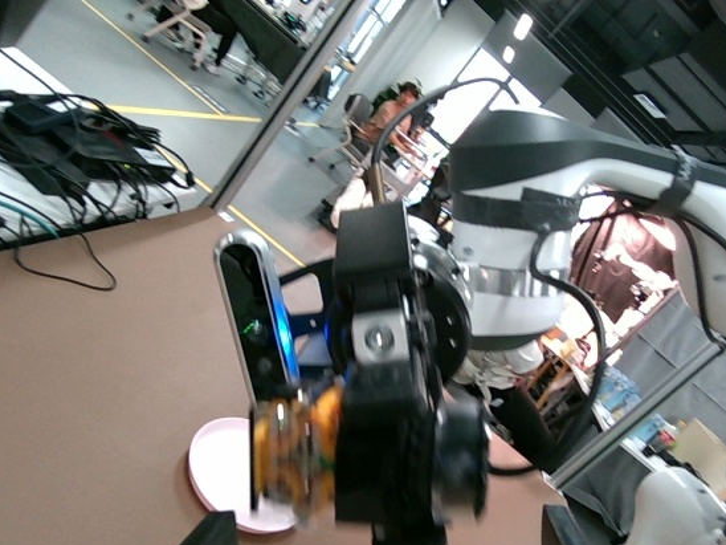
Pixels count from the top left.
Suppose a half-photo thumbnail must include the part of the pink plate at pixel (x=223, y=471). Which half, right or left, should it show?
left
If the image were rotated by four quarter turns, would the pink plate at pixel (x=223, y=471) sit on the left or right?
left
